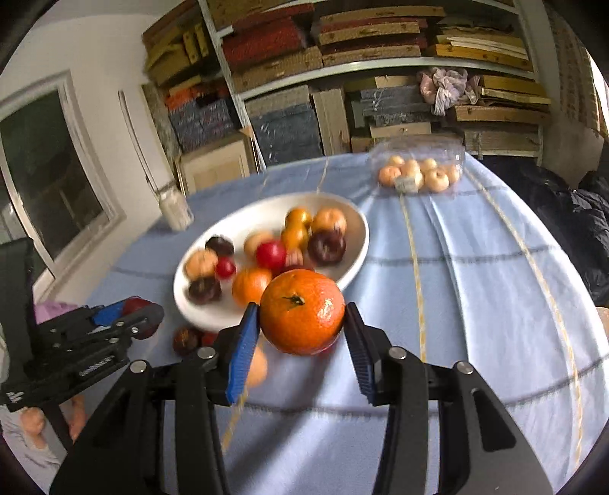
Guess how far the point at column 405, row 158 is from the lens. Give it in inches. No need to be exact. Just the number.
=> 15
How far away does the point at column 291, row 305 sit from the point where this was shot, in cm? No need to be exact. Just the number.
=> 10
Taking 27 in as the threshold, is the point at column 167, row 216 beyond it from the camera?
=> no
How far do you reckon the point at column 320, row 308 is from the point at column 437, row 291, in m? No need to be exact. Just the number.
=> 0.16
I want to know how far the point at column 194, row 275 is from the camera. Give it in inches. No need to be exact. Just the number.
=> 11
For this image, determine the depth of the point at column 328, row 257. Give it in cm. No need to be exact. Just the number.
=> 25
